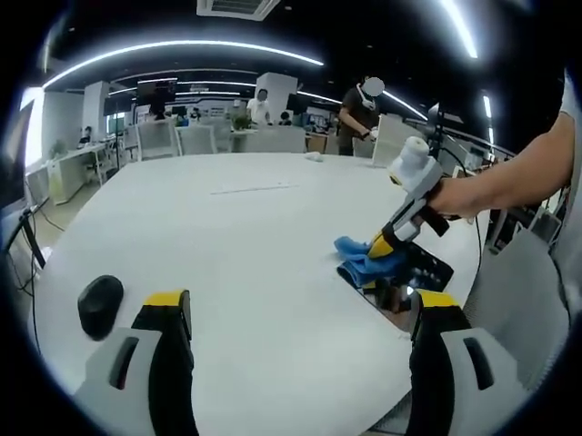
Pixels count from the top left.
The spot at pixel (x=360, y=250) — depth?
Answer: around 31.3 centimeters
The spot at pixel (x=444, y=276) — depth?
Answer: around 30.8 centimeters
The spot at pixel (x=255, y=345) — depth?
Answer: around 18.2 centimeters
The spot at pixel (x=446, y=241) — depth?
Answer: around 47.1 centimeters
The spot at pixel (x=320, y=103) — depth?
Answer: around 485.7 centimeters
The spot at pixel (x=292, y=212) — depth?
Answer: around 50.6 centimeters
